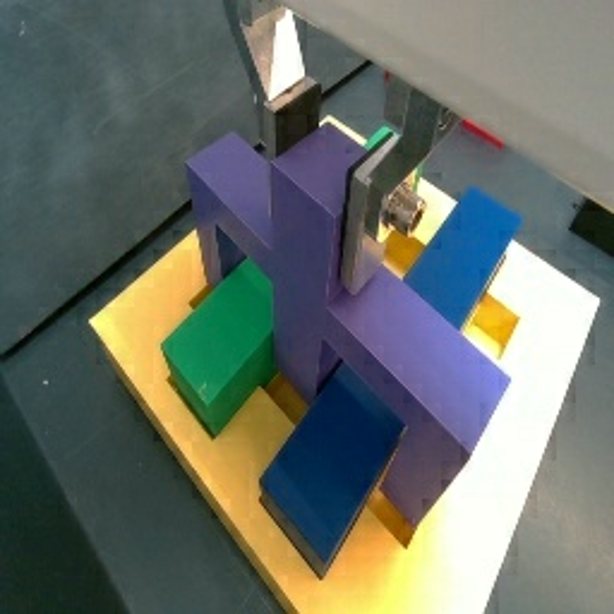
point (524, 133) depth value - 62 mm
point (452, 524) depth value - 176 mm
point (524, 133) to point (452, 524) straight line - 155 mm
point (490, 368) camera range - 134 mm
